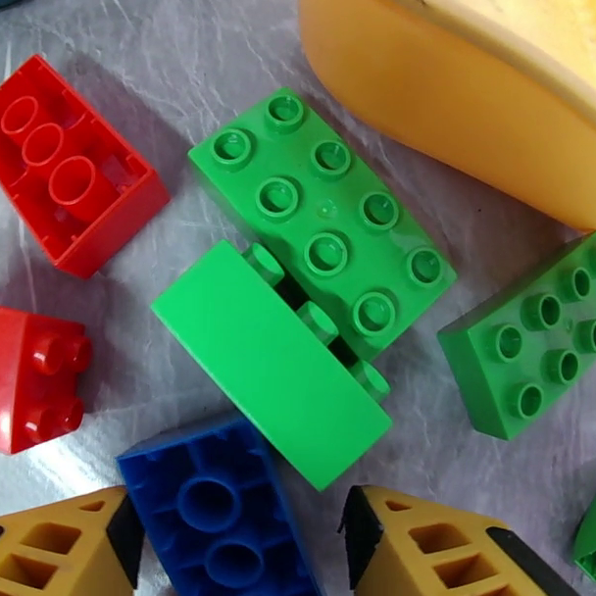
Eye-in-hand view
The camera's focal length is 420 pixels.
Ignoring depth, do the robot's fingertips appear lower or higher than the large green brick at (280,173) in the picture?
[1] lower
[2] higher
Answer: 1
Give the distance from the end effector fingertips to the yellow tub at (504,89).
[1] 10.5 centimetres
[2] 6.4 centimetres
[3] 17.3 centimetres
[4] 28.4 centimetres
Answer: 1
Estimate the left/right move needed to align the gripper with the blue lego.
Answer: left by 1.0 centimetres
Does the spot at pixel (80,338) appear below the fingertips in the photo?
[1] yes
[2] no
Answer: 2
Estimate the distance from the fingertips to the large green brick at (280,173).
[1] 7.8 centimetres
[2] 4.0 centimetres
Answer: 1
